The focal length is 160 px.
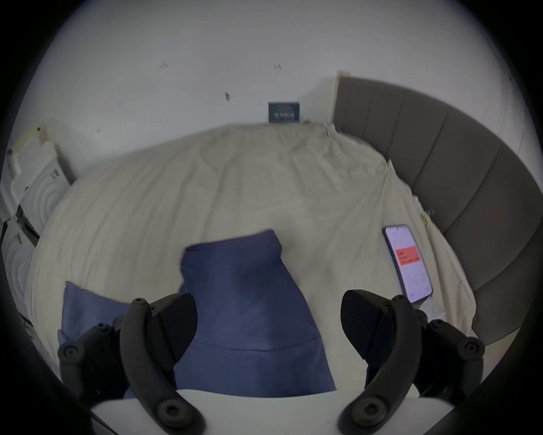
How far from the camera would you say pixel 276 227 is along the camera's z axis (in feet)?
0.947

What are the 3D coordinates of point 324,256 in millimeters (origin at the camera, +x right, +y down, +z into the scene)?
(86, 62, 246)

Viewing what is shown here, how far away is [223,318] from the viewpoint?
0.185 m

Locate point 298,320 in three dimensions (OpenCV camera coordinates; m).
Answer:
(0.035, 0.135, 0.182)

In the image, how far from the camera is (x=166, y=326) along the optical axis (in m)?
0.055

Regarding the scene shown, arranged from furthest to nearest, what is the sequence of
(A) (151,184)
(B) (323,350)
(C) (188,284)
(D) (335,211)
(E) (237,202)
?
(A) (151,184) → (E) (237,202) → (D) (335,211) → (C) (188,284) → (B) (323,350)

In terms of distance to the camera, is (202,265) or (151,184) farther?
(151,184)

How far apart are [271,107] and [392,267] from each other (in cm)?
90.2

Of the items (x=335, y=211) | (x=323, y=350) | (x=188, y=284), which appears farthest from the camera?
(x=335, y=211)

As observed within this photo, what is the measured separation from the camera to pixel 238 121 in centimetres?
79.0

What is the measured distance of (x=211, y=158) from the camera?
477 millimetres

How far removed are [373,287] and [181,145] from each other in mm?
815

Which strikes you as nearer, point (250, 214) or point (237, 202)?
point (250, 214)

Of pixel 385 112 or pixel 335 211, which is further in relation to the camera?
pixel 385 112

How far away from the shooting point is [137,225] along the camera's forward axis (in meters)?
0.294

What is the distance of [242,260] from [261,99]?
849 millimetres

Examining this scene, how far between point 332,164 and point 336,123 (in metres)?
0.452

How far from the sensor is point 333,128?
23.31 inches

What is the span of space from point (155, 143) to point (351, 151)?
105.9 cm

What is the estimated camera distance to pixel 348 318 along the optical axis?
84mm

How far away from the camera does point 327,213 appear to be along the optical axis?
1.005 ft

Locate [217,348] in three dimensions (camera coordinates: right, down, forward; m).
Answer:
(-0.071, 0.170, 0.158)

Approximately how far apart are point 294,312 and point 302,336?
36 mm
